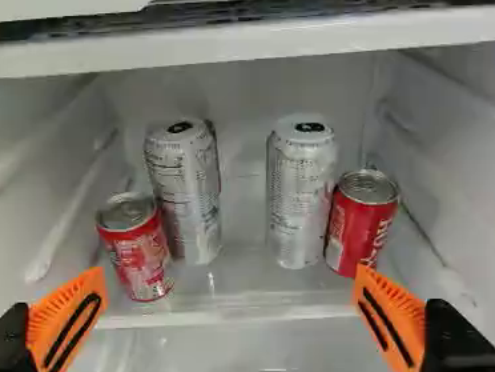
How much is the width of the silver can near [301, 142]? Tell me briefly.
Answer: Roughly 58 mm.
How wide do my fingers need to spread to hold the red can near [366, 198]? Tell me briefly.
Answer: 54 mm, roughly.
Sanity check: how long is the silver can near [301, 142] really? Tell me briefly.
Answer: Around 160 mm long.
Roughly how long would you say the red can near [366, 198] is? Tell me briefly.
Answer: About 111 mm.
